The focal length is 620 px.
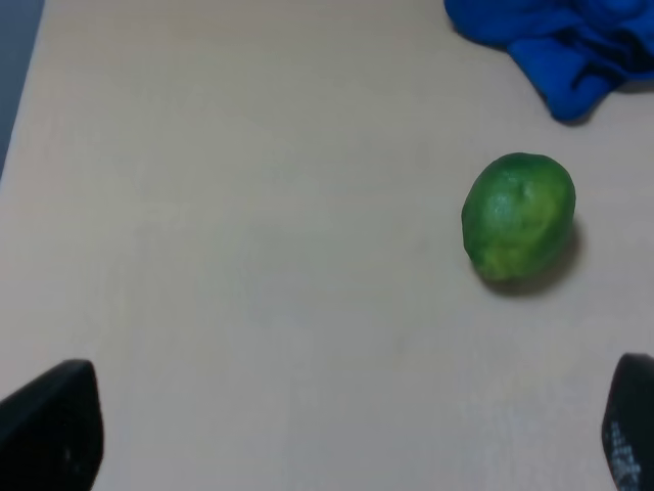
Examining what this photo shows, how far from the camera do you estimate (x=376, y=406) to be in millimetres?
361

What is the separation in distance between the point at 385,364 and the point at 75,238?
0.222 meters

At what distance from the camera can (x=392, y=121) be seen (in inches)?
18.52

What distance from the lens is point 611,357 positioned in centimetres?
37.7

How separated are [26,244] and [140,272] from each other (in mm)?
81

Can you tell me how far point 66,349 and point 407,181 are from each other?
0.248 meters

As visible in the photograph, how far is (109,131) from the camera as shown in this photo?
1.522ft

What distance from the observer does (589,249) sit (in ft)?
1.362

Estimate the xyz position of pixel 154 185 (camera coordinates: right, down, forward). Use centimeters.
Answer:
(-12.6, -4.5, 44.0)

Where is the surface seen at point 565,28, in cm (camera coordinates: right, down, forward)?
(17.6, -16.7, 47.4)

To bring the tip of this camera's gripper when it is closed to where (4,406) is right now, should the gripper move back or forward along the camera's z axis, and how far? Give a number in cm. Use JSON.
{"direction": "back", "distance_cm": 2.5}

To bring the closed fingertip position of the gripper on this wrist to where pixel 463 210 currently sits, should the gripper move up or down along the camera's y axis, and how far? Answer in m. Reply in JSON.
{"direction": "up", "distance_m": 0.055}

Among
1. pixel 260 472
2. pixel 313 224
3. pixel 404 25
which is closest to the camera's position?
pixel 260 472

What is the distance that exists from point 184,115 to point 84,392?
38.7cm

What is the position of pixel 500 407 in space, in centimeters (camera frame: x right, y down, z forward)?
(9.7, 9.2, 36.1)

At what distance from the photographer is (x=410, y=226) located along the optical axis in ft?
1.390

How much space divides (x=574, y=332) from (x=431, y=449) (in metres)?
0.117

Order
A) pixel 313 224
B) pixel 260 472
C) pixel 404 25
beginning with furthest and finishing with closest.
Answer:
pixel 404 25 → pixel 313 224 → pixel 260 472

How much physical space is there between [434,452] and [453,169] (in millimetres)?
201

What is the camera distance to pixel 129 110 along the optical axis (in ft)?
1.555

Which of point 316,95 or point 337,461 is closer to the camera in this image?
point 337,461

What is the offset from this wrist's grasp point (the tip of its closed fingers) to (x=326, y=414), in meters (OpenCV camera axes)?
(-0.007, 0.065, 0.235)

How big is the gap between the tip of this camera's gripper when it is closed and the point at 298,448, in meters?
0.241

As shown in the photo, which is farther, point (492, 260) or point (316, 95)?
point (316, 95)

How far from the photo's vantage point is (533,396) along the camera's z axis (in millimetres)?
364

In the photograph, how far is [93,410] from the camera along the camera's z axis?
11.9cm

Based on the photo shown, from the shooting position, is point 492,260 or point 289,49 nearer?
point 492,260
